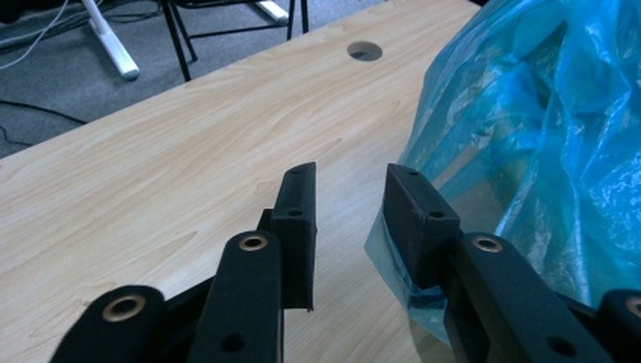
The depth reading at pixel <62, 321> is 246 mm.
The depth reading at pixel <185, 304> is 66 mm.
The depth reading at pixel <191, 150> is 347 mm.
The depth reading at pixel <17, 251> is 277 mm.
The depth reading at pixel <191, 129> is 364 mm.
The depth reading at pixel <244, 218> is 301 mm.
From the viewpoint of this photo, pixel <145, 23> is 1610 mm away.
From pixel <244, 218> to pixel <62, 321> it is 154 mm.
